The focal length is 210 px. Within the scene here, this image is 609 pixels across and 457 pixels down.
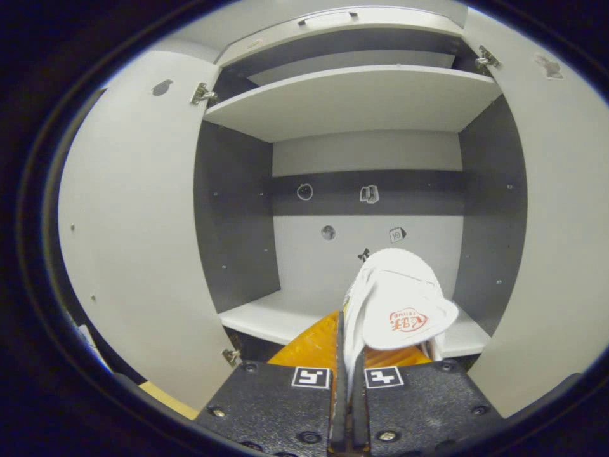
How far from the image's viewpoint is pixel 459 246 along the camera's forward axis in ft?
1.267

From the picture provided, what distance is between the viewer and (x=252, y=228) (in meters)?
0.487

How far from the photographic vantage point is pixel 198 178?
32.3cm

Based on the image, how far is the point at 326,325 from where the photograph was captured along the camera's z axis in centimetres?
12.6

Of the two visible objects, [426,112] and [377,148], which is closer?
[426,112]

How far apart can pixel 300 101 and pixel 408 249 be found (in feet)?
1.434

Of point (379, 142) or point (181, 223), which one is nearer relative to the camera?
point (181, 223)

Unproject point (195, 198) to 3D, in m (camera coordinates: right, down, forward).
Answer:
(-0.196, -0.059, 0.321)

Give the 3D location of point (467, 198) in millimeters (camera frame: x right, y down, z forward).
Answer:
(357, -80, 340)

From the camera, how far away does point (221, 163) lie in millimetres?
375

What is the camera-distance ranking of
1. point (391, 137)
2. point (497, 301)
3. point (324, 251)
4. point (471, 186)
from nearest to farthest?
point (497, 301), point (471, 186), point (391, 137), point (324, 251)

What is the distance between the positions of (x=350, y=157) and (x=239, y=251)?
368mm

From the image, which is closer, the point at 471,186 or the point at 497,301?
the point at 497,301

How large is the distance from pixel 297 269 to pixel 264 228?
0.530ft

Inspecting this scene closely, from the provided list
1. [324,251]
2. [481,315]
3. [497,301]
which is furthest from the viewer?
[324,251]

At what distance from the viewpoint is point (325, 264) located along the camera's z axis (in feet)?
1.767

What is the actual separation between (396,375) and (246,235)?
1.472 feet

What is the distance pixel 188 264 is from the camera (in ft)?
0.995

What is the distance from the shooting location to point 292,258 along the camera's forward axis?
0.574 metres

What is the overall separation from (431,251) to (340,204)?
266 mm

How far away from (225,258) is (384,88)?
0.452 meters

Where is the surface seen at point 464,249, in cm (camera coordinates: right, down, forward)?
(36.5, 5.4, 36.0)

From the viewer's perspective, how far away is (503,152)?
0.568ft
